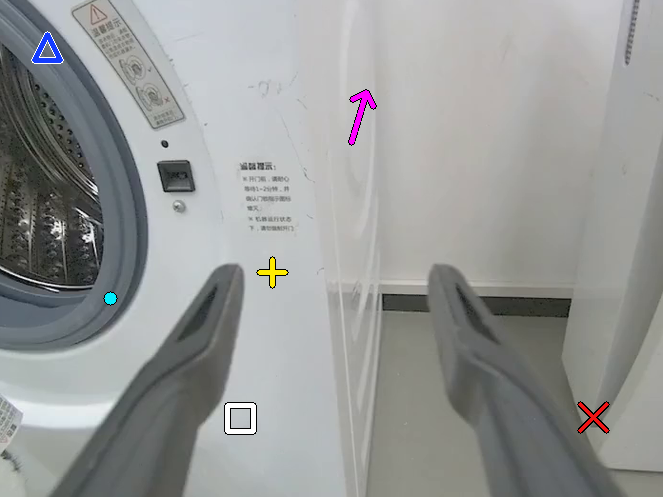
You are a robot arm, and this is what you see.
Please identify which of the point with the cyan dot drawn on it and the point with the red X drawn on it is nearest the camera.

point with the cyan dot drawn on it

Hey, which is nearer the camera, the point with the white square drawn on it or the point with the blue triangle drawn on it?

point with the blue triangle drawn on it

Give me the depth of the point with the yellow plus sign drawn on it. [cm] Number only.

32

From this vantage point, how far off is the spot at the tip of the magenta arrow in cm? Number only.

58

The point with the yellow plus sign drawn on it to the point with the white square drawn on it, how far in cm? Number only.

16

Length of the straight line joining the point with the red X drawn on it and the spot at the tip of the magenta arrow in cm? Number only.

51

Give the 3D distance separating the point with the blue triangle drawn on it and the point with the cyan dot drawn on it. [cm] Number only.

19

